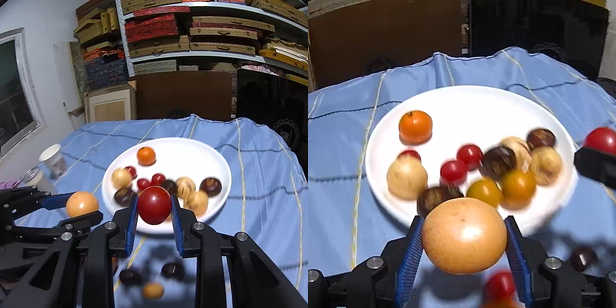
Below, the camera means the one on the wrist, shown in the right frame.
* **farther item, the red tomato near (x=500, y=285) vs the dark screen near (x=537, y=27):** The dark screen.
* **the large pale orange fruit near (x=465, y=236) real width:** 0.042 meters.
* **the small orange near (x=415, y=126)-the white plate near (x=477, y=101) closer to camera:** The small orange.
